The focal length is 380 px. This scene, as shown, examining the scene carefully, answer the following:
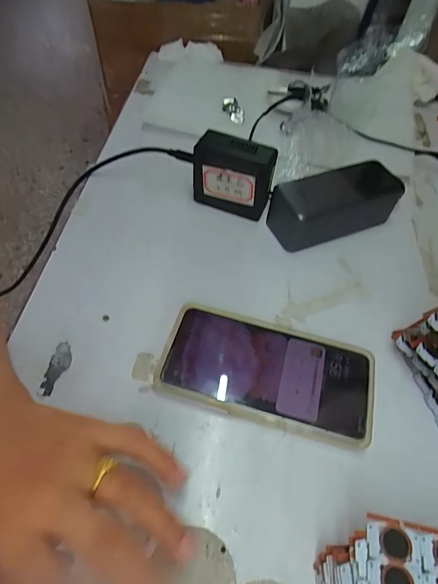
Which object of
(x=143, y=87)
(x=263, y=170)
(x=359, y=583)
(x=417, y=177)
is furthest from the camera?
(x=143, y=87)

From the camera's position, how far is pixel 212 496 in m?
0.260

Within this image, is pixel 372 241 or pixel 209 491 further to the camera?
pixel 372 241

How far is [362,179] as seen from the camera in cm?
39.3

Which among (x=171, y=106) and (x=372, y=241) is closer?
(x=372, y=241)

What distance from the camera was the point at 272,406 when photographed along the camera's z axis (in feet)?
0.935

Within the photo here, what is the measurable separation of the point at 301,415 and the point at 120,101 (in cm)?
62.6

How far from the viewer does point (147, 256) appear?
1.468 ft

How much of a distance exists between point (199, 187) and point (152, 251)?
94mm

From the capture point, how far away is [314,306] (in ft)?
1.162

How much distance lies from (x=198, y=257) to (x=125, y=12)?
1.462 ft

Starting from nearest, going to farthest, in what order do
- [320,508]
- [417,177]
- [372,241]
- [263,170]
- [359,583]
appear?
[359,583] → [320,508] → [263,170] → [372,241] → [417,177]

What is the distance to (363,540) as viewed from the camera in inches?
8.56

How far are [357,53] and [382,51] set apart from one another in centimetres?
3.5

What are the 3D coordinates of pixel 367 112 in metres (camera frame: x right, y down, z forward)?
(0.218, -0.264, 0.562)

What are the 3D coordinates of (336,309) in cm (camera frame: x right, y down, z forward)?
(11.0, 1.6, 35.7)

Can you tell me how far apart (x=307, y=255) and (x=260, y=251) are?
0.051 metres

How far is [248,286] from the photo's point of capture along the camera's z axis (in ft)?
1.390

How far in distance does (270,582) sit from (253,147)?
35.0cm

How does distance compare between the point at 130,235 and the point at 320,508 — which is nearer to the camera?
the point at 320,508

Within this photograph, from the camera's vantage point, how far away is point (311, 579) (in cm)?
23.8

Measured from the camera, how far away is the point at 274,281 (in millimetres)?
408

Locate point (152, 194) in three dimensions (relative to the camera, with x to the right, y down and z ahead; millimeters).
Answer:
(-75, -110, 430)
